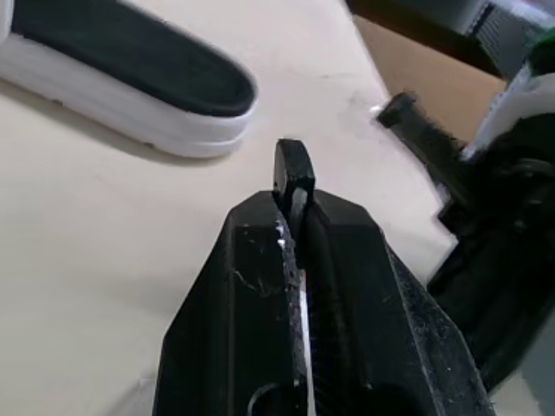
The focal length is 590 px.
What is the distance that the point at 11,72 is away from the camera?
248 millimetres

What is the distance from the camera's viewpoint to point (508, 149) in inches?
7.65

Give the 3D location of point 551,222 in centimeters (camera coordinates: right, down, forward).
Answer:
(7.7, 0.4, 17.1)

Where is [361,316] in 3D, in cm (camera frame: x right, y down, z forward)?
(0.9, 1.2, 6.7)

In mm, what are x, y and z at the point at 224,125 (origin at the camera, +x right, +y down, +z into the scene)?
(-25, -38, 269)

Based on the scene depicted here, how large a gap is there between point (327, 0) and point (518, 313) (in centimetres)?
47.7

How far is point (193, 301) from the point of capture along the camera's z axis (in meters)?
0.072

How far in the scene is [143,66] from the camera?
0.264 metres

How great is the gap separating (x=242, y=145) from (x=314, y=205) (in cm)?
22.2

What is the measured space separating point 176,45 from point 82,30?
0.051m

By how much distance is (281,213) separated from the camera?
0.088 meters

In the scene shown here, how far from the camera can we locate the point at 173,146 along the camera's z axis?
0.868 feet

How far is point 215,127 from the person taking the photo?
266mm

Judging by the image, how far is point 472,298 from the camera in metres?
0.187

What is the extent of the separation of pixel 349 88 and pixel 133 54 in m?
0.202

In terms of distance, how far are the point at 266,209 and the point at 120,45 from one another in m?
0.209

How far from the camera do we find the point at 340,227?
0.269ft

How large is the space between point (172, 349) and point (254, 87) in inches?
9.69
